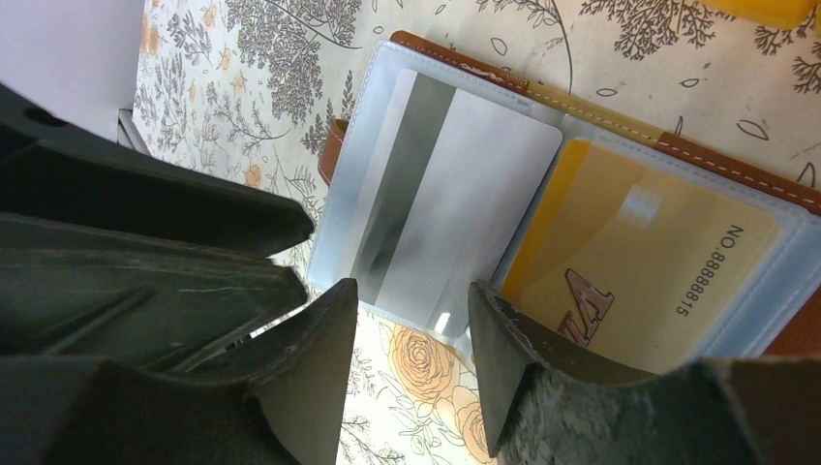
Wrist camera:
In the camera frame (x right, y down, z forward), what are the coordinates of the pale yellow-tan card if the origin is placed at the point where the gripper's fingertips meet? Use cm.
(6.1, -1.6, -4.0)
